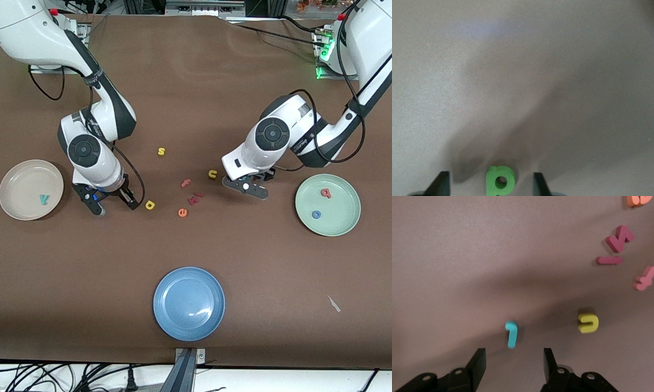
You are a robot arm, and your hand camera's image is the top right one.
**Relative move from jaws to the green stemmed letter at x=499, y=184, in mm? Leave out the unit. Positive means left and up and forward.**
-7, -2, -4

